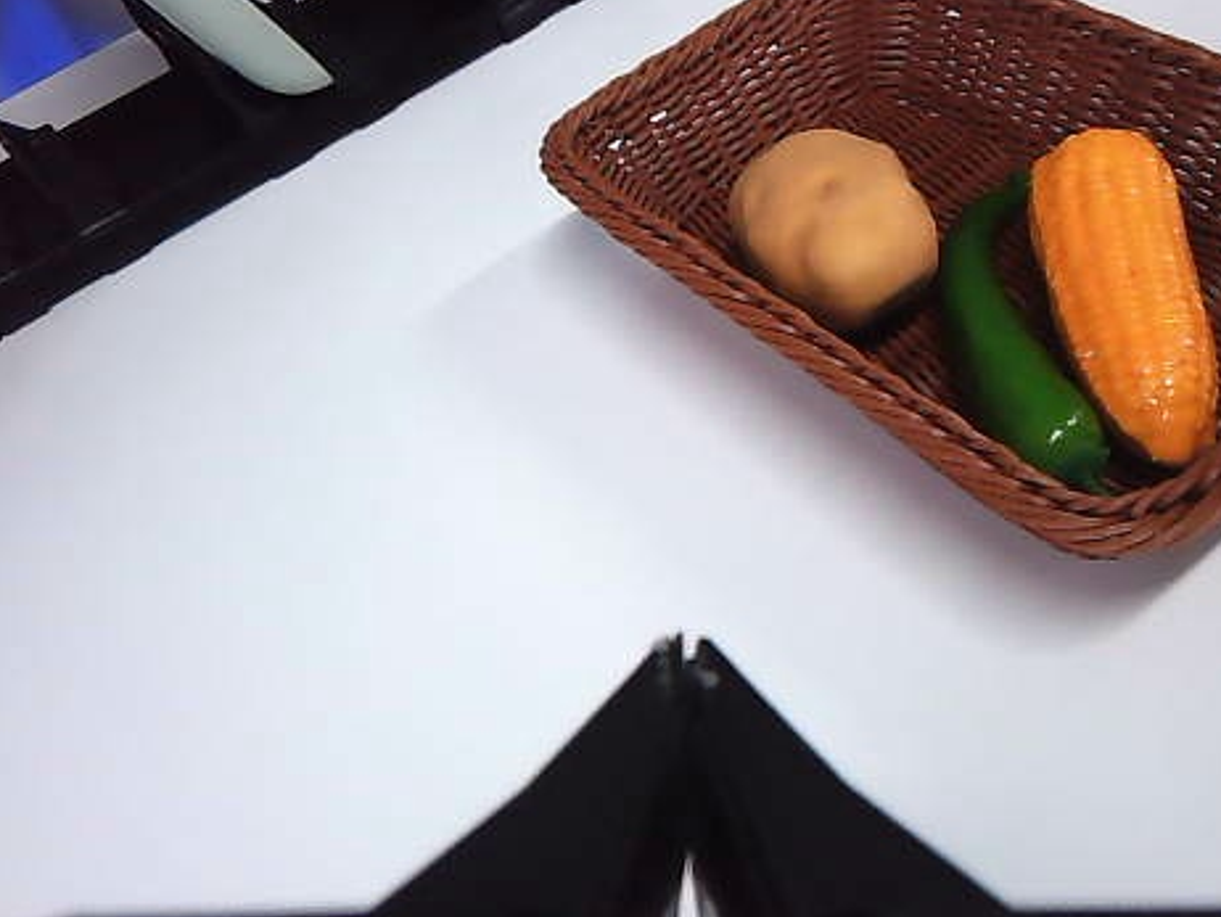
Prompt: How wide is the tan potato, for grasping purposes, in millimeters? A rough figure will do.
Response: 58 mm

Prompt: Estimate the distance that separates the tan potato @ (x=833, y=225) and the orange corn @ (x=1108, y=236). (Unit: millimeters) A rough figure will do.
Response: 86 mm

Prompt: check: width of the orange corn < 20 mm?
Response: no

